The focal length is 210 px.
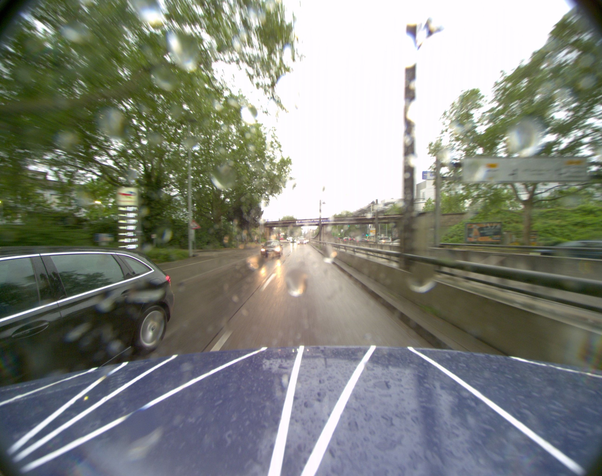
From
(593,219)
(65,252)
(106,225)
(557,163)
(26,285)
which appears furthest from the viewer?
(593,219)

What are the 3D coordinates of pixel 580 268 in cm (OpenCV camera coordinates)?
(1010, 102, 769)

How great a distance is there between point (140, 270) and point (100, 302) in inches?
28.9

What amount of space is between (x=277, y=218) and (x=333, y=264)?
54986 millimetres

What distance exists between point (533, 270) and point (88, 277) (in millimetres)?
14264

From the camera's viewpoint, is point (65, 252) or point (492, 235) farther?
point (492, 235)

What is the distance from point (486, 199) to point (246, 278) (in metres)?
30.7

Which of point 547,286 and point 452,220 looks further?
point 452,220

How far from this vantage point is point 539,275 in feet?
29.5

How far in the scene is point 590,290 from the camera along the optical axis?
7.39 m

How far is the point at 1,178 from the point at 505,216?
5687cm

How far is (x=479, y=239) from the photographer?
96.8ft

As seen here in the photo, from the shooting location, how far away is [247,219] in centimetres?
4421

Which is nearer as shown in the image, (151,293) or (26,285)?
(26,285)

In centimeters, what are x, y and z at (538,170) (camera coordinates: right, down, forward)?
(1714, -507, 1530)

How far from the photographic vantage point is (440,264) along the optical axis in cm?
1518

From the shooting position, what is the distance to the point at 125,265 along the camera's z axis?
2.89 meters

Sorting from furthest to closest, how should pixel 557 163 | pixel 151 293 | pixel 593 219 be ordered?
pixel 593 219 > pixel 557 163 > pixel 151 293

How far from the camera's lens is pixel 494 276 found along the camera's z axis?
11109mm

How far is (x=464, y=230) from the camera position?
35.0 meters

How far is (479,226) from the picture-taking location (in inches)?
1162

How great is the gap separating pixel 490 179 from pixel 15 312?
2155 cm

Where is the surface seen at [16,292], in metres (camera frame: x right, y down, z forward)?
(-2.39, 0.44, 1.77)
